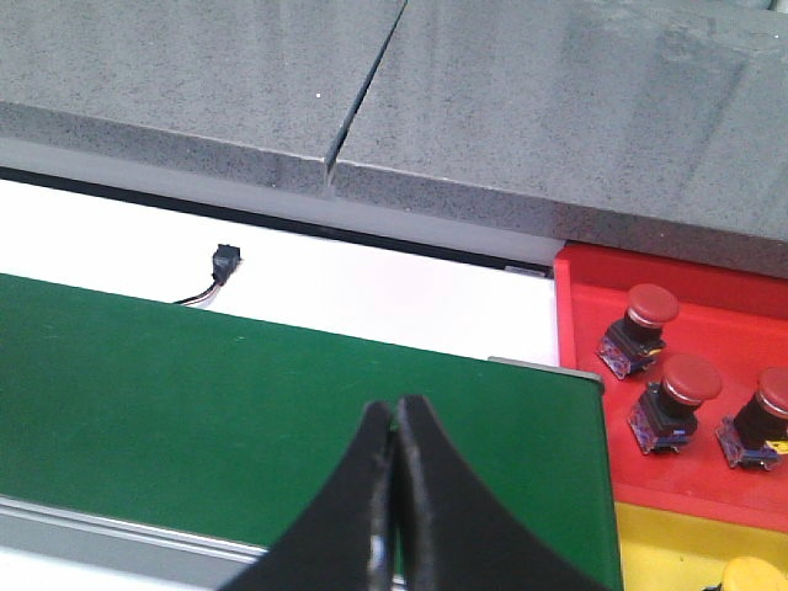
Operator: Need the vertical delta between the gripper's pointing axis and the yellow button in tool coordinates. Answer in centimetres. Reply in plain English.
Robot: The yellow button is 18.1 cm down.
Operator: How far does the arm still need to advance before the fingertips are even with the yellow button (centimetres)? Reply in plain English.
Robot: About 14.6 cm, forward only.
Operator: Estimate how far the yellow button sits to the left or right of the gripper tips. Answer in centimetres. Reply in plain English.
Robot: About 18.1 cm right.
